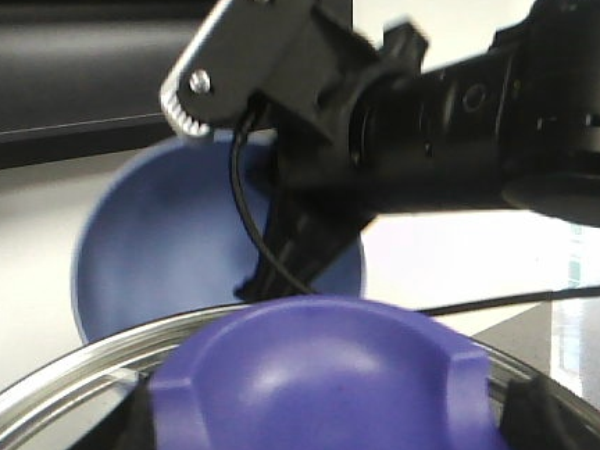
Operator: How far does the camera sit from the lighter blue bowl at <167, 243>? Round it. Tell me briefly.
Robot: About 35 cm.
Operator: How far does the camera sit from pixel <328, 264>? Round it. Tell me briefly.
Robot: About 30 cm.
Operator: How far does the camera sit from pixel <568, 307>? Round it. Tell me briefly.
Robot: About 88 cm.
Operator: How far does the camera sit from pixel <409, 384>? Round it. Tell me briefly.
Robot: About 11 cm.
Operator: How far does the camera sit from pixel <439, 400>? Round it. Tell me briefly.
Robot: About 11 cm.
